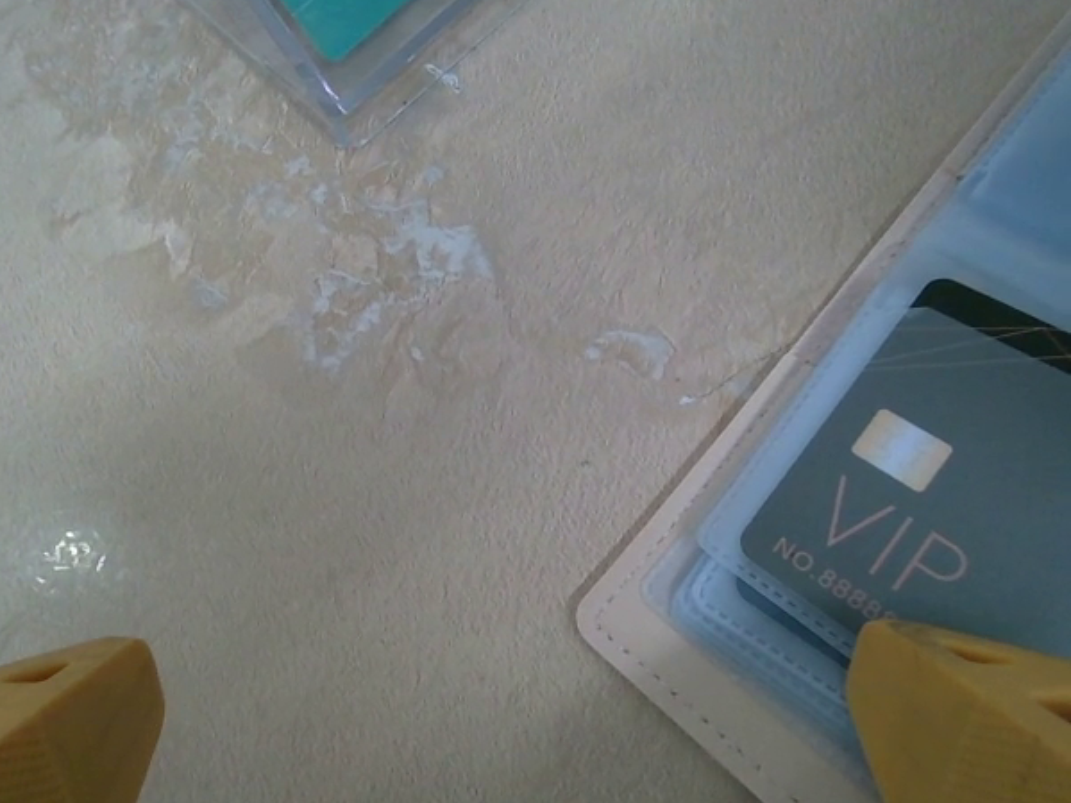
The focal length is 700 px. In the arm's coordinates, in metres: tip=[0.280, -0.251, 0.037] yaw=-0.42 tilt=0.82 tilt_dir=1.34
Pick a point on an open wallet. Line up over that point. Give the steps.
Open wallet: pixel (632, 621)
Where the gripper would land: (523, 659)
Offset right in the picture ≈ 0.017 m
Offset up in the picture ≈ 0.006 m
Picture right, in the arm's axes = (cos(yaw), sin(yaw)) = (cos(-0.42), sin(-0.42)) = (0.913, -0.408)
Picture up, in the arm's axes = (-sin(yaw), cos(yaw)) = (0.408, 0.913)
Move = offset right × picture right + offset up × picture up = 0.017 × (0.913, -0.408) + 0.006 × (0.408, 0.913) = (0.018, -0.001) m
Goal = tip + move = (0.280, -0.251) + (0.018, -0.001) = (0.298, -0.252) m
Distance to move = √(0.018² + (-0.001)²) = 0.018 m
Lined up before the move (within 0.02 m)? 0.018 < 0.02, so yes
